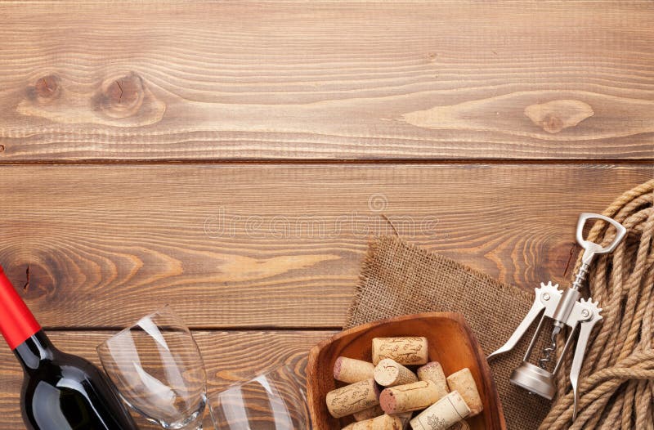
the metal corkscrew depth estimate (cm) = 68.4
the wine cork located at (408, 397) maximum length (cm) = 4.4
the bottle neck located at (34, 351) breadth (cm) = 2.7
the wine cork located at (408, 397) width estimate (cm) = 2.0
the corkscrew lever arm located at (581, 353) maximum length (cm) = 9.2
